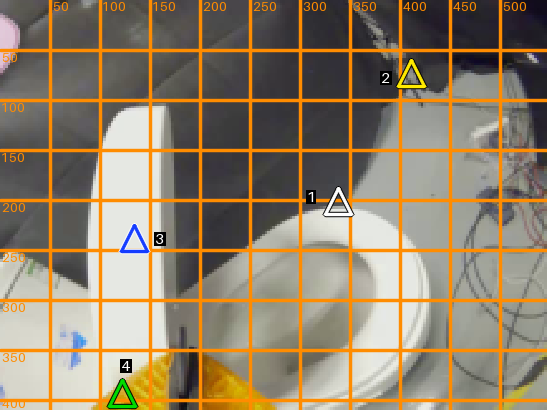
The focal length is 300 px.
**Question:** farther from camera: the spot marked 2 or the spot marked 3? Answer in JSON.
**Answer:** {"value": "spot marked 2"}

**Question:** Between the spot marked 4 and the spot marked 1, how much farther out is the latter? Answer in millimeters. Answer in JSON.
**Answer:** {"value_mm": 838}

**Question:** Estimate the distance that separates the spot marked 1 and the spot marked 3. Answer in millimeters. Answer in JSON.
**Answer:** {"value_mm": 837}

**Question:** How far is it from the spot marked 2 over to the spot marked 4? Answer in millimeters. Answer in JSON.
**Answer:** {"value_mm": 1869}

